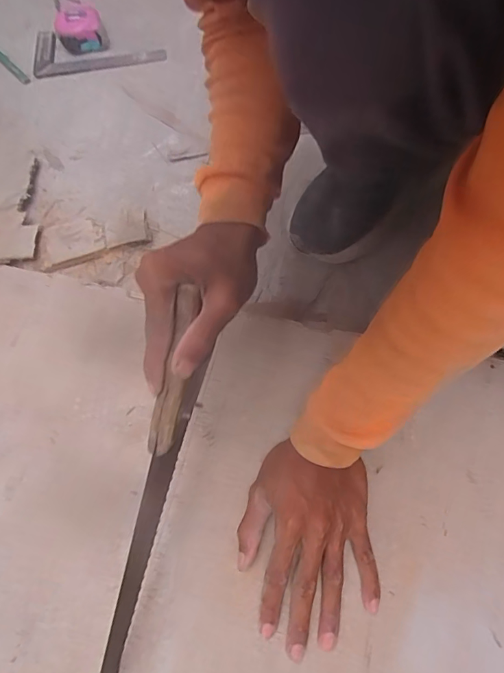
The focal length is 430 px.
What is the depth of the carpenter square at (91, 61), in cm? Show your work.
Endpoints: (34, 54), (166, 54)
Actual size: about 22.6 cm
Apparent size = 166 - 34 = 132 px
Depth = focal length * actual size / apparent size = 430 * 22.6 / 132 = 73.6 cm
